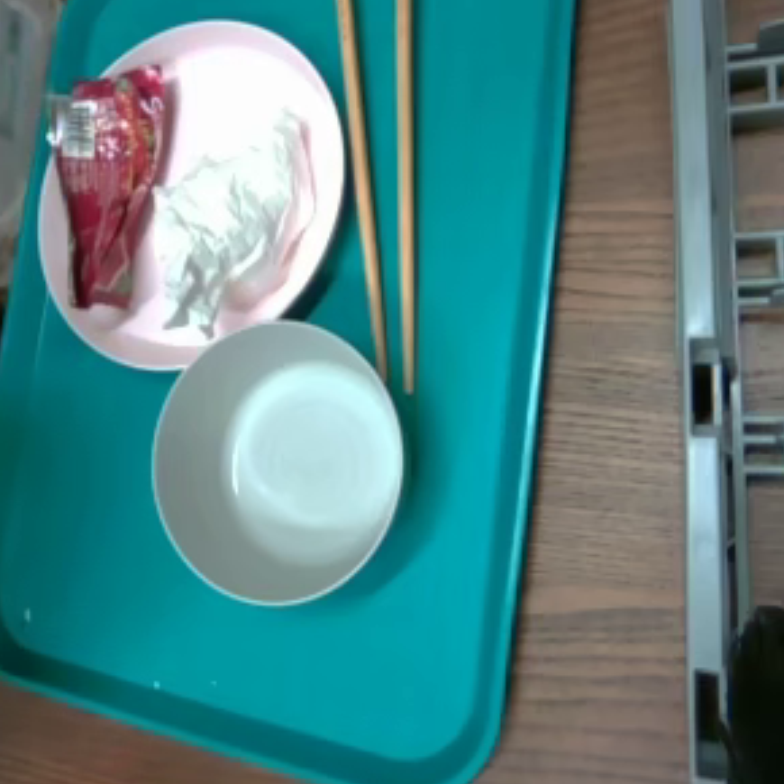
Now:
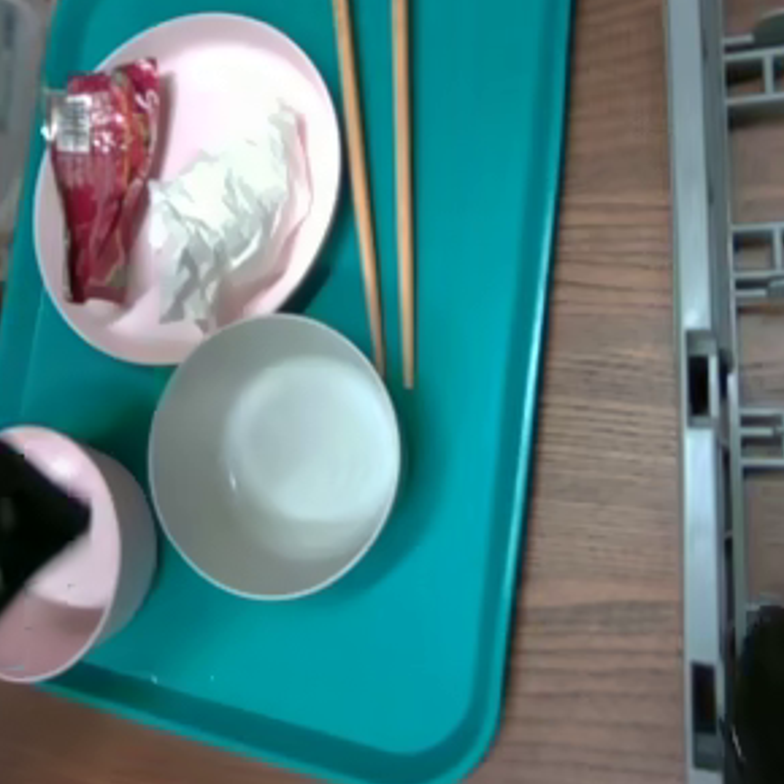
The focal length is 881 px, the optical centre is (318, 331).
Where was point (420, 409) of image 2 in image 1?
[422, 416]
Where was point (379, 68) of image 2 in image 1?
[383, 75]
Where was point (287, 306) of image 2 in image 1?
[291, 313]
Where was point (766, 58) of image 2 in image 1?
[769, 66]
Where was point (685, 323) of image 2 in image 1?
[688, 331]
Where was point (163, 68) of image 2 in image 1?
[168, 75]
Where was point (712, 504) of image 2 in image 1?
[715, 512]
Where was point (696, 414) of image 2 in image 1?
[699, 423]
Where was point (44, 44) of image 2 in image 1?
[49, 50]
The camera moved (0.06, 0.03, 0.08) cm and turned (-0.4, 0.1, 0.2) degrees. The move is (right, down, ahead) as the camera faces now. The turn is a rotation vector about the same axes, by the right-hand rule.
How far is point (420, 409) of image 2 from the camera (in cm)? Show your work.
Same point in image 1: (422, 416)
Lens distortion: small
With the camera's turn undone = (422, 416) rotated by (0.4, -0.1, -0.2) degrees = (421, 409)
Disparity in x = 421 - 420 = 1 px, too small to triangulate
Estimated depth ~ 39.8 cm
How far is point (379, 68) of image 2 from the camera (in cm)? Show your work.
Same point in image 1: (383, 75)
Lens distortion: small
With the camera's turn undone = (383, 75) rotated by (0.4, -0.1, -0.2) degrees = (381, 68)
Disparity in x = 381 - 379 = 2 px, too small to triangulate
Estimated depth ~ 43.1 cm
